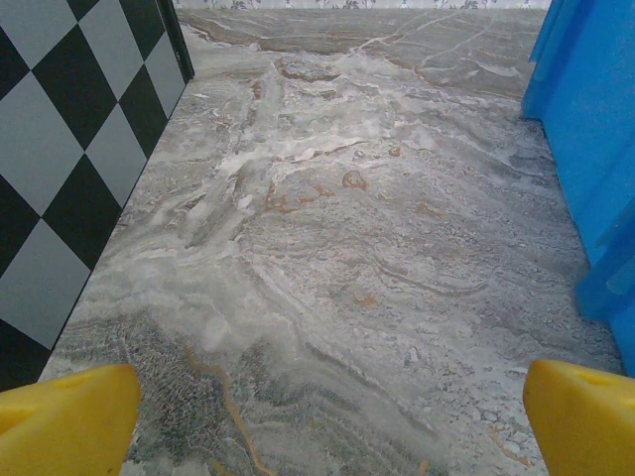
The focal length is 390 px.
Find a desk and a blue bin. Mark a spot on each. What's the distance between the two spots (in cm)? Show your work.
Desk: at (327, 248), depth ≈ 19.1 cm
Blue bin: at (585, 119), depth ≈ 18.4 cm
Gap across the image ≈ 13.8 cm
Depth gap = 19.1 − 18.4 = 0.7 cm
Distance = √(gap across the image² + depth gap²) = √(13.8² + 0.7²) = 13.8 cm
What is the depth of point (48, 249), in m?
0.159
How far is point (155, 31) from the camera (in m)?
0.236
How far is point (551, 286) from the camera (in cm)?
17.3
